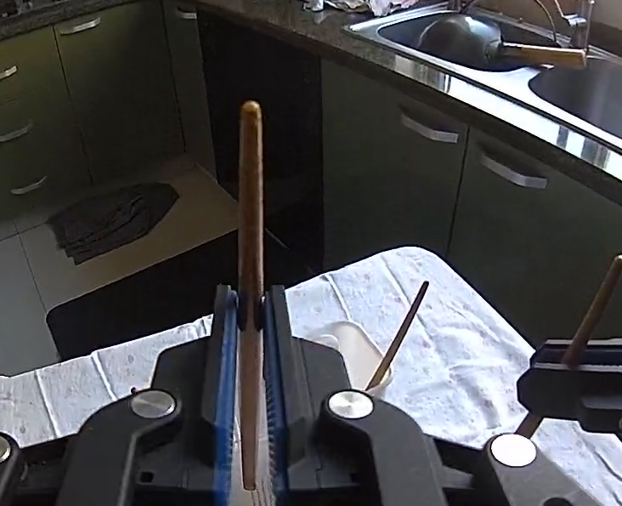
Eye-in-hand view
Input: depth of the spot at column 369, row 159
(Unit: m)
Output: The spot at column 369, row 159 sits about 1.105 m away.
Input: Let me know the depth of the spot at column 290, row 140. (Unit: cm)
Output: Approximately 134.9 cm.
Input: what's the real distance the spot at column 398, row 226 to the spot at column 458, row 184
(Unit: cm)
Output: Straight line: 23.1 cm.
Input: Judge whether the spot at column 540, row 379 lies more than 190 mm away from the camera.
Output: No
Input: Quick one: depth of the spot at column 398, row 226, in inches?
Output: Its depth is about 44.1 in.
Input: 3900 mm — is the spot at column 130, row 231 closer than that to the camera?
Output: Yes
